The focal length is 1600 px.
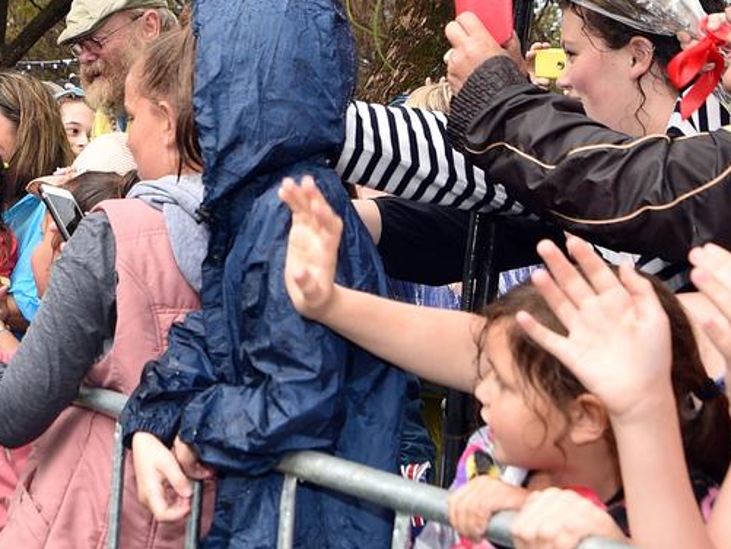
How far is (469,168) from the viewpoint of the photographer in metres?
2.88

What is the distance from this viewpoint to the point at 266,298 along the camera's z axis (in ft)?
8.38

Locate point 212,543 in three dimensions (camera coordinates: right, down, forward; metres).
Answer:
(-0.25, 0.44, 2.59)

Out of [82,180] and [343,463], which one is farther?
[82,180]

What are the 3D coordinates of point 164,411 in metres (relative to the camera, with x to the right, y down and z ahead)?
(-0.34, 0.23, 2.67)

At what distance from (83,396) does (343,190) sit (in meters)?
0.68

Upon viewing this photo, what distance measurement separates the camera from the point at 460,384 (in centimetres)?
256

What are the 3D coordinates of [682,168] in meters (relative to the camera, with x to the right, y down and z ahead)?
(0.49, -0.16, 2.52)

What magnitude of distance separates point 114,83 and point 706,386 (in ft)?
11.8

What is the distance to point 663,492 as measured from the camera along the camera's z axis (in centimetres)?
188

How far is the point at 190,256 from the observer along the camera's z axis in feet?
9.53

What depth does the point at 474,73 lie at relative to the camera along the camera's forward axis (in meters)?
2.71

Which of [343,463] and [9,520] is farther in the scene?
[9,520]

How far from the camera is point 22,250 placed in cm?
442

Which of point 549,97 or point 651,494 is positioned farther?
point 549,97

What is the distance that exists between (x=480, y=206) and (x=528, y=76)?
273 millimetres

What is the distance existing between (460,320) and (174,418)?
507mm

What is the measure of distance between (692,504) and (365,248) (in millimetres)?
963

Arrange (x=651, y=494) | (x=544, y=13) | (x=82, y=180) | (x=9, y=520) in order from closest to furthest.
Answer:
(x=651, y=494) < (x=9, y=520) < (x=82, y=180) < (x=544, y=13)

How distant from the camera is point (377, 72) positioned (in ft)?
13.2

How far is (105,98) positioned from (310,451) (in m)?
3.30

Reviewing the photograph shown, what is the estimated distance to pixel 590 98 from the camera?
3.42 m

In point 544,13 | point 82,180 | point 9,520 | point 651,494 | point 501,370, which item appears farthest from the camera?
point 544,13
